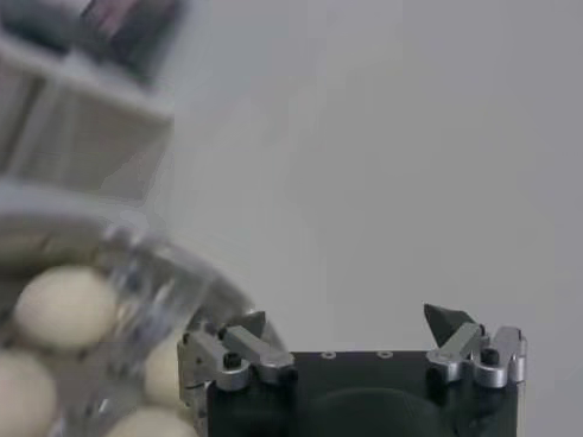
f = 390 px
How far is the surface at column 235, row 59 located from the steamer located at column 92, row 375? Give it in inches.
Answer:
I'd say 26.3 inches.
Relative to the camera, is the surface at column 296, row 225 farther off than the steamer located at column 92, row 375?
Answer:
Yes.
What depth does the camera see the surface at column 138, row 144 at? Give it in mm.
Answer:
Looks like 975 millimetres.
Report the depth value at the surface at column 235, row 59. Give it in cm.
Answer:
The surface at column 235, row 59 sits about 82.3 centimetres away.
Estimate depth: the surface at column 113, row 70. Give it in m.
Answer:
Estimated at 0.924 metres.
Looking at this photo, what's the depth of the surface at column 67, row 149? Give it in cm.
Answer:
86.5 centimetres from the camera.
